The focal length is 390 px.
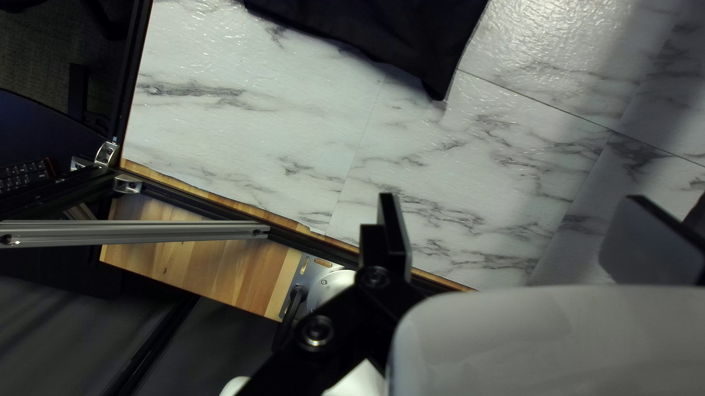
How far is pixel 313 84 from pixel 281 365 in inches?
18.13

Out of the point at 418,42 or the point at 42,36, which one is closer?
the point at 418,42

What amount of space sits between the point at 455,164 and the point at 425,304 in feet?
1.575

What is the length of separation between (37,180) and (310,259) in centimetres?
57.9

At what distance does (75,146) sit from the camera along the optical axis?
744 mm

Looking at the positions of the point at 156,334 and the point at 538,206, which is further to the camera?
the point at 156,334

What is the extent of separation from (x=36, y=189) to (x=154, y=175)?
143 mm

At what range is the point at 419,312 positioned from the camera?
7.7cm

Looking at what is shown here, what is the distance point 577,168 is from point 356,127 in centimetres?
30.5

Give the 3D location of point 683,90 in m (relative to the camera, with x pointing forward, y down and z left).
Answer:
(0.493, -0.141, -0.437)

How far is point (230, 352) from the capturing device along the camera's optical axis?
983 mm

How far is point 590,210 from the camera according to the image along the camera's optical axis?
54.3cm

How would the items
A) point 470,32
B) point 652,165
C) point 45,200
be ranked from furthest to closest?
point 652,165, point 470,32, point 45,200

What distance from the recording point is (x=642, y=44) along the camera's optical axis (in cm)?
48.0

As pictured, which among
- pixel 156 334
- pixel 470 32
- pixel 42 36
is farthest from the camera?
pixel 42 36

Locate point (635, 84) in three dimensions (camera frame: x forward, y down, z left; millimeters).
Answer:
(493, -148, -376)

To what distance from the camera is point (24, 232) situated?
0.345m

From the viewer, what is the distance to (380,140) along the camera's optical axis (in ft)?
1.726

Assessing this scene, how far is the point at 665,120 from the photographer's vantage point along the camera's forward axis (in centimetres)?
50.4

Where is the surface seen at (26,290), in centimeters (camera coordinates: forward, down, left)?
(92.8, 21.7, 75.5)

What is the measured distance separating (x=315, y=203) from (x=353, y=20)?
0.245 metres

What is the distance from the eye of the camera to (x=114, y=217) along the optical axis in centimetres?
57.6

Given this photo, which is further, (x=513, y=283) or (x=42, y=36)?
(x=42, y=36)
